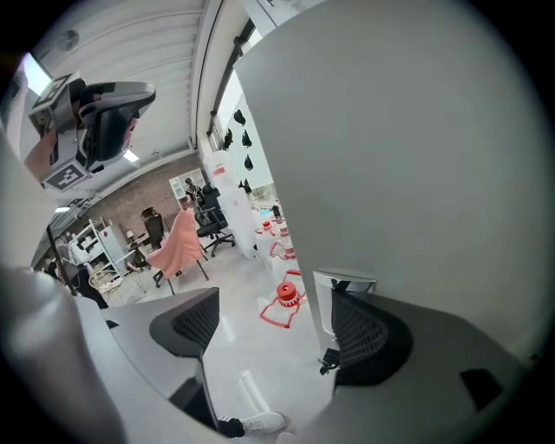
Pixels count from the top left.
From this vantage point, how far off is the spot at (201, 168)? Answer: It's 366.6 centimetres away.
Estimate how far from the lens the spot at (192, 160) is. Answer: Looks like 350.7 centimetres.
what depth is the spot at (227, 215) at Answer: Roughly 148.0 centimetres.
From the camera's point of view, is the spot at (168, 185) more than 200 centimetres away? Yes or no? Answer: Yes
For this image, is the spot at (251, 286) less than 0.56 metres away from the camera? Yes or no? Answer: No
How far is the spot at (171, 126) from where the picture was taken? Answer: 212.2 centimetres.
